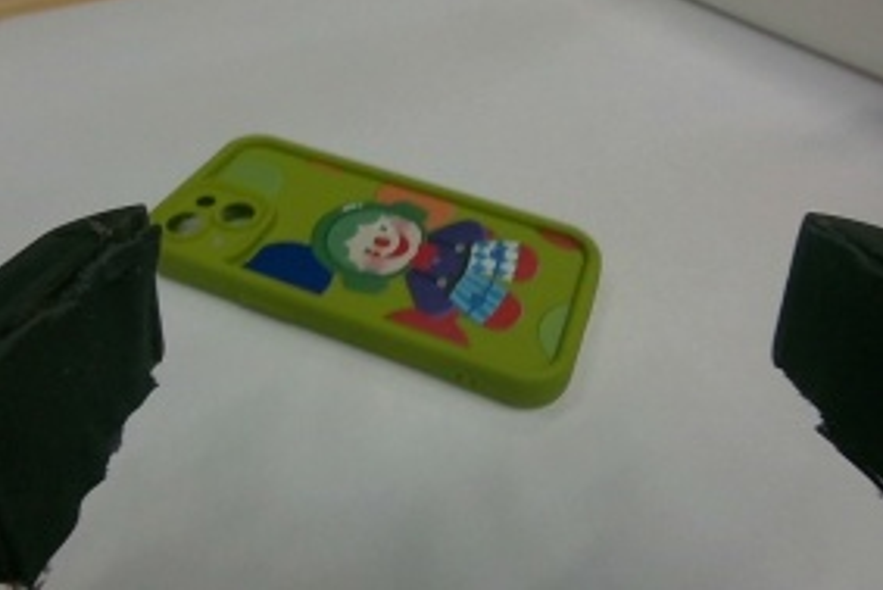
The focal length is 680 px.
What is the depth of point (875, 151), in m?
0.321
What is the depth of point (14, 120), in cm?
29.4
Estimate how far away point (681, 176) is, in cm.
29.5
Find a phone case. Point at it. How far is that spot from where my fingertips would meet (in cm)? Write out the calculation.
Where the fingertips would meet: at (463, 261), depth ≈ 11.4 cm
Phone case: at (425, 273), depth ≈ 22.5 cm
Ahead = object depth - fingertip depth = 22.5 - 11.4 = 11.1 cm
Right of the fingertips ≈ -0.3 cm
Down from the fingertips ≈ 1.1 cm
Distance = √(ahead² + right² + down²) = √(11.1² + (-0.3)² + 1.1²) = 11.2 cm
